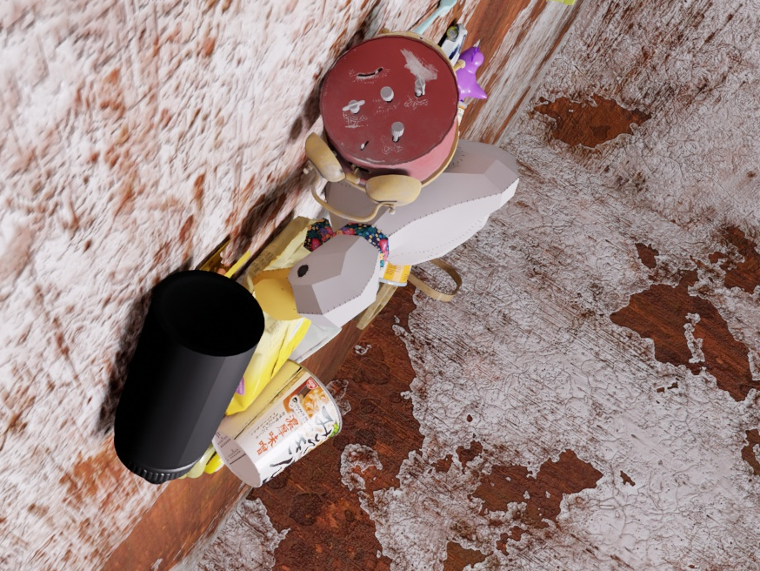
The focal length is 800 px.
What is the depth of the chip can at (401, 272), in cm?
92.0
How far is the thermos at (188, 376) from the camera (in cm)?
65.5
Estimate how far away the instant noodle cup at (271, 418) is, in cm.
97.2
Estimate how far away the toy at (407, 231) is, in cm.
75.0
